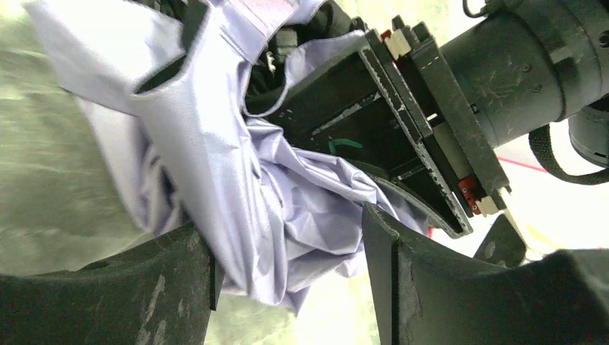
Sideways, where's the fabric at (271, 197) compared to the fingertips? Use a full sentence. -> For the fingers to line up with the fabric at (271, 197), the hand should shift 1.0 centimetres left.
